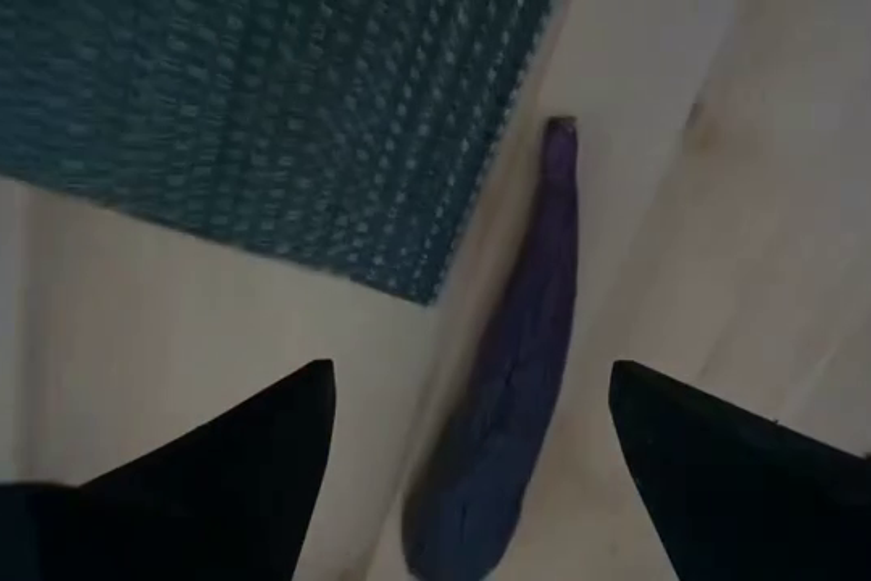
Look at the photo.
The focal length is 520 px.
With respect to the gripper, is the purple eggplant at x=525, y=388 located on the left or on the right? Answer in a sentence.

To grasp the purple eggplant at x=525, y=388, the jaws have to slide right.

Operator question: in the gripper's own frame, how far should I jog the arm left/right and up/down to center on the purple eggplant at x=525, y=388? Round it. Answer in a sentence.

To line the gripper up with the purple eggplant at x=525, y=388 in its own frame, it should move 0.02 metres right and 0.03 metres down.

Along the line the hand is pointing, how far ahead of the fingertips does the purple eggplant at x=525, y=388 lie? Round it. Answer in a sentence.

The approach-axis offset between the TCP and the purple eggplant at x=525, y=388 is 0.06 metres.

